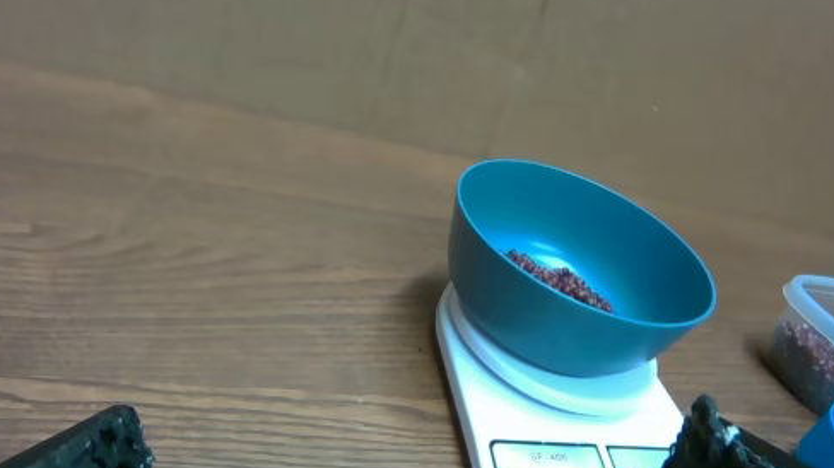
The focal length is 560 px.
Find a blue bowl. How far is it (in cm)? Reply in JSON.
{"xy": [534, 209], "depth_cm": 41.6}
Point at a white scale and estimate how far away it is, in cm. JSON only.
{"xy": [568, 436], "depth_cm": 31.0}
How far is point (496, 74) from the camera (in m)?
0.63
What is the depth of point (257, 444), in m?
0.27
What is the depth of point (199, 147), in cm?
48.9
